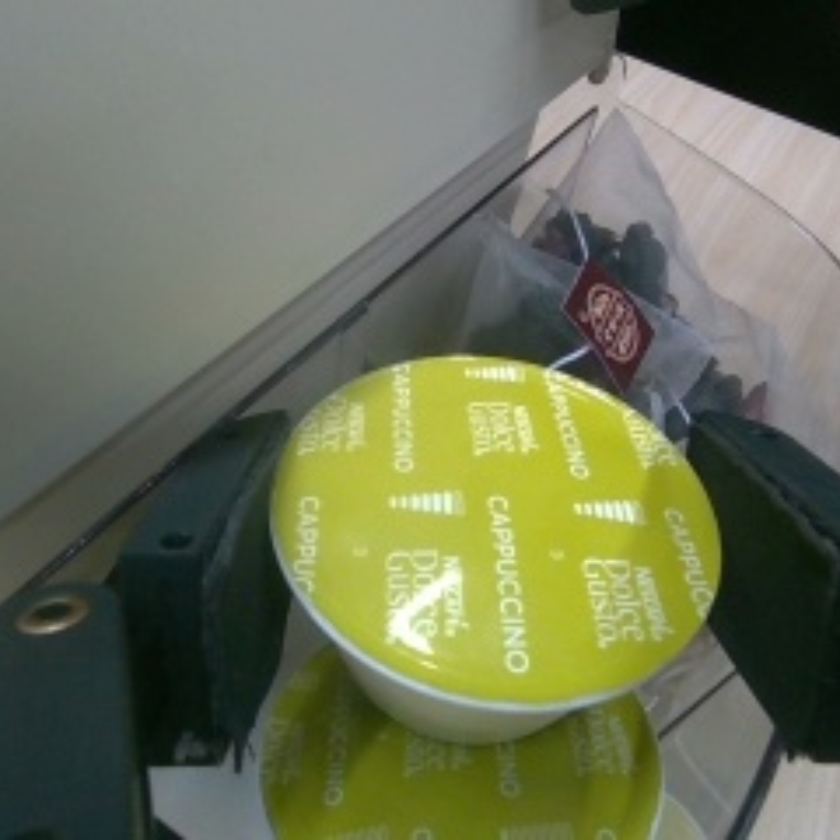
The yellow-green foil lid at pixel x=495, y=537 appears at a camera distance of 7.8 centimetres.
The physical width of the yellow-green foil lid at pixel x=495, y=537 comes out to 4.8 centimetres.
